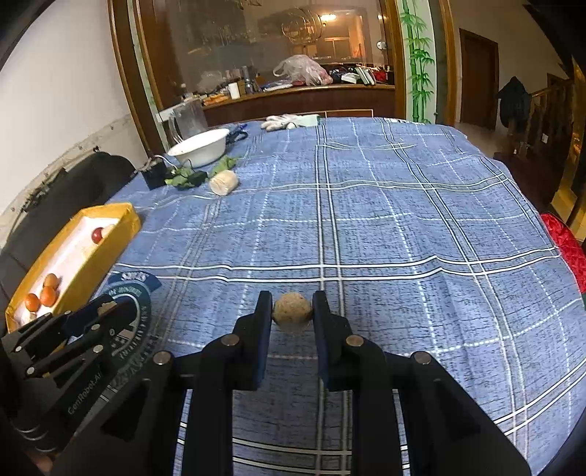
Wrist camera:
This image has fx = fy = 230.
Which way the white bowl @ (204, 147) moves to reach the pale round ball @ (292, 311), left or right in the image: right.
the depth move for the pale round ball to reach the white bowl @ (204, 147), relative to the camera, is farther
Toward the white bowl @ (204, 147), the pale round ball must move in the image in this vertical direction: up.
